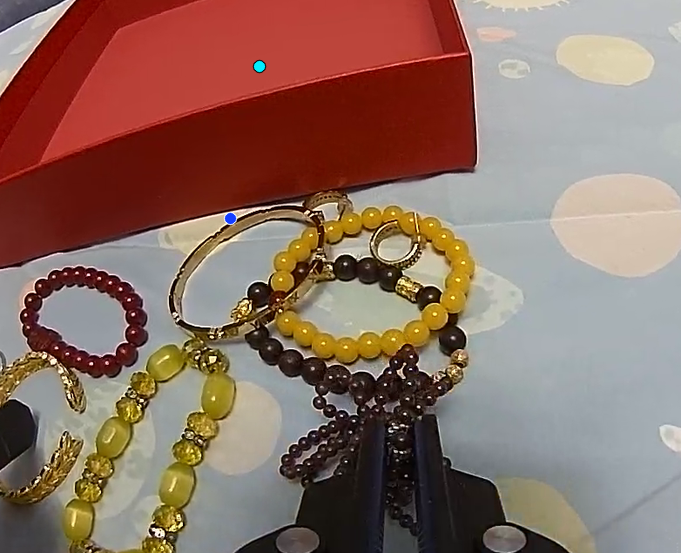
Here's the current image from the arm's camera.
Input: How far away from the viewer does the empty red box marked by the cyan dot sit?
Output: 27.5 cm
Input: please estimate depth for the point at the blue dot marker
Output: 21.0 cm
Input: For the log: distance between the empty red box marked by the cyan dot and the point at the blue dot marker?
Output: 11.1 cm
